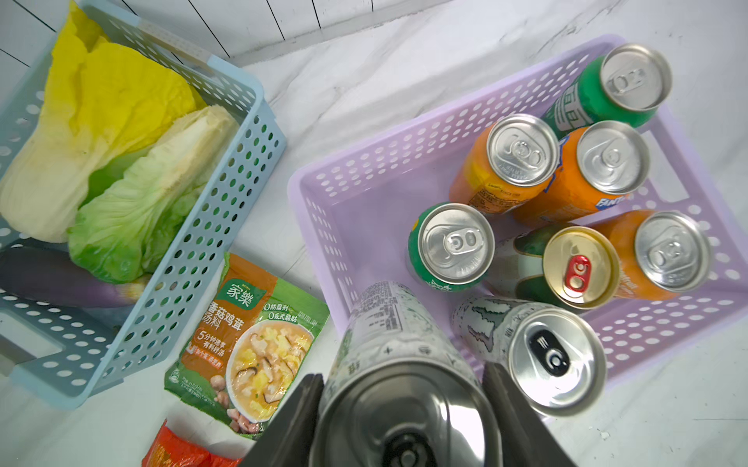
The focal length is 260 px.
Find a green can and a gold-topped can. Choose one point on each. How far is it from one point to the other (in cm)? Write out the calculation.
Green can: pixel (619, 90), depth ≈ 19.8 cm
Gold-topped can: pixel (557, 265), depth ≈ 18.4 cm
Difference in the image plane ≈ 13.5 cm
Depth difference = 19.8 - 18.4 = 1.4 cm
Straight-line distance = √(difference in the image plane² + depth difference²) = √(13.5² + 1.4²) = 13.6 cm
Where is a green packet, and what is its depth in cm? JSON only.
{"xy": [235, 370], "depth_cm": 27.0}
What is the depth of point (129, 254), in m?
0.221
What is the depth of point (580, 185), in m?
0.194
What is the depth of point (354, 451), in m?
0.069
